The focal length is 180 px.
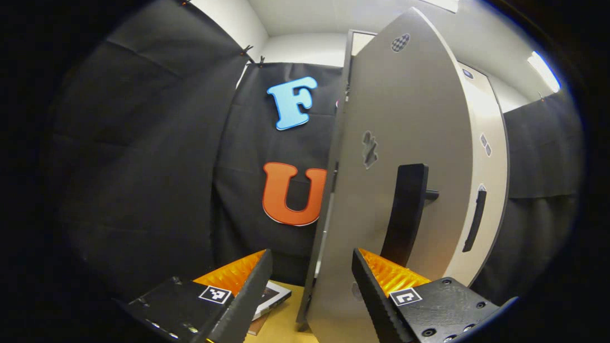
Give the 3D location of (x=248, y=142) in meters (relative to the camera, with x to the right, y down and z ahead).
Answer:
(-0.259, -0.151, 0.773)

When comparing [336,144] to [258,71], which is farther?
[258,71]

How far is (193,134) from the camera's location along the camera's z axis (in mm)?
574

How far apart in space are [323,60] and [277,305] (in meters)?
1.405

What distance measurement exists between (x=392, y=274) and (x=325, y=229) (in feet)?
0.807

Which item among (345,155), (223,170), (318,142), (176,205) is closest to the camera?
(345,155)

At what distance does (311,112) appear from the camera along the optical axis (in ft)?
2.718

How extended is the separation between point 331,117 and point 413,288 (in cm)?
85.0

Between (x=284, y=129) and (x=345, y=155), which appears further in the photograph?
(x=284, y=129)

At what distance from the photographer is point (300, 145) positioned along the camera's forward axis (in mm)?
814

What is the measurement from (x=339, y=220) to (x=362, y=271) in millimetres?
180

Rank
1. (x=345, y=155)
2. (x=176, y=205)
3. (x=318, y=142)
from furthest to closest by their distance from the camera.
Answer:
(x=318, y=142)
(x=176, y=205)
(x=345, y=155)

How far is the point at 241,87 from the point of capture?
0.794 m

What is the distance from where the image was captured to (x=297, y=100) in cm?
83.0

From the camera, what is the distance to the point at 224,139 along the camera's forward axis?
74.0 centimetres

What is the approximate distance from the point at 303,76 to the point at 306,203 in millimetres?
750

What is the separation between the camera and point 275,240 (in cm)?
73.8

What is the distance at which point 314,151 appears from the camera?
0.810 meters

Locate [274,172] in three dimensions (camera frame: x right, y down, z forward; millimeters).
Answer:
(-136, 4, 784)

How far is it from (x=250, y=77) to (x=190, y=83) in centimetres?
40.7

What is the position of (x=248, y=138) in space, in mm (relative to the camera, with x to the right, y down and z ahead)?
(-258, -169, 776)

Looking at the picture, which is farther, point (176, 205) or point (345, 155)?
point (176, 205)

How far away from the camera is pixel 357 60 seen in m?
0.319
